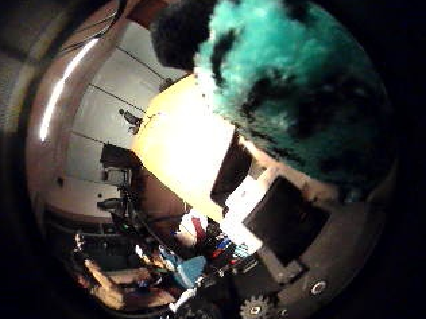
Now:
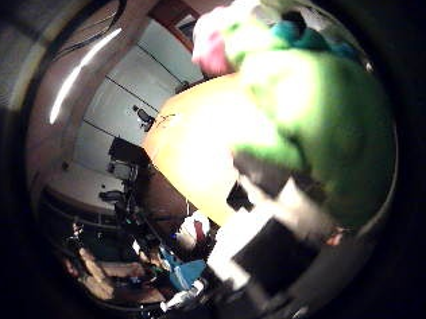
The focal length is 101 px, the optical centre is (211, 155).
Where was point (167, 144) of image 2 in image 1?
[155, 144]
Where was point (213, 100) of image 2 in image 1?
[196, 94]
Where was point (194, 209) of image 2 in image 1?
[190, 206]
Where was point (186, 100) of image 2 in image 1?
[170, 98]
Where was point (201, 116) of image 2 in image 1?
[185, 112]
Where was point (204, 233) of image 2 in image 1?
[203, 228]
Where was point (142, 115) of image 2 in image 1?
[128, 117]
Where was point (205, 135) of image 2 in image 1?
[191, 131]
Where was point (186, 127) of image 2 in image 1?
[172, 124]
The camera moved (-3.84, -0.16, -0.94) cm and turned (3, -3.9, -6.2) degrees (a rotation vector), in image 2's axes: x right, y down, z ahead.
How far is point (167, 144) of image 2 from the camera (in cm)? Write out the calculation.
In image 1: (155, 144)
Lens distortion: too large to triangulate
Estimated depth: about 111.0 cm
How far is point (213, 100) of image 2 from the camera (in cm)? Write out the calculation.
In image 1: (196, 94)
Lens distortion: too large to triangulate
Estimated depth: about 92.7 cm
